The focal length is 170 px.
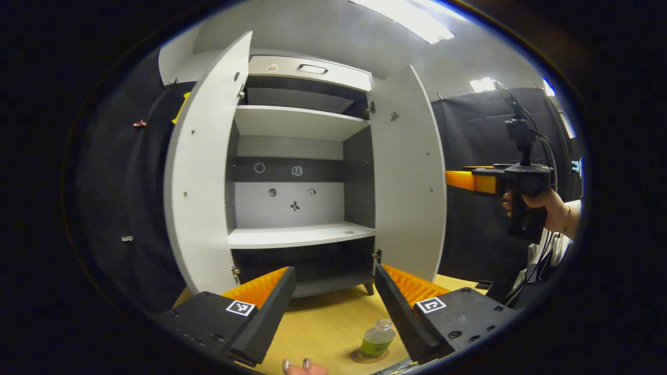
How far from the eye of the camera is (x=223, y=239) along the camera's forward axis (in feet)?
1.053

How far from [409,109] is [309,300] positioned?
831mm

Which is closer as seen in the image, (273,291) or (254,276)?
(273,291)

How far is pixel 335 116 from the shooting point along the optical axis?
53.7cm

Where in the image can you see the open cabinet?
[299,237]

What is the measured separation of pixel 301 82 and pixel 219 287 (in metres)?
0.735

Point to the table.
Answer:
[323, 323]

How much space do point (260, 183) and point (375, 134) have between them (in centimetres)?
50.9

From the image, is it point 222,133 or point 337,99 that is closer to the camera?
point 222,133

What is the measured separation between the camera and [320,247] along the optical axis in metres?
0.735

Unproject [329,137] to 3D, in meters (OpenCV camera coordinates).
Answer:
(-0.016, -0.282, 0.751)

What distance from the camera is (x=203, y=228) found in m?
0.214

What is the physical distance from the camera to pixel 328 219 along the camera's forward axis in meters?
0.779

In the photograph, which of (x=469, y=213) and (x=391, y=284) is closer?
(x=391, y=284)

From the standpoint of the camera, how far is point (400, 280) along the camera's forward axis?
0.341 ft

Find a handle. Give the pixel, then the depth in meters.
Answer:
[312,68], 0.470 meters

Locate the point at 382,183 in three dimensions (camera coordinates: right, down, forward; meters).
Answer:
(0.161, -0.027, 0.519)

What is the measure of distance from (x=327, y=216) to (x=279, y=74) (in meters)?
0.719

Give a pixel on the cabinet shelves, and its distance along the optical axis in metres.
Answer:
(297, 123), 0.575 metres

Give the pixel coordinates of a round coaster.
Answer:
(368, 358)

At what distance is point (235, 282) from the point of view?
32.1 centimetres

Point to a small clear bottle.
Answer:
[378, 337]

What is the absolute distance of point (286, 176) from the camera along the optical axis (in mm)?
704
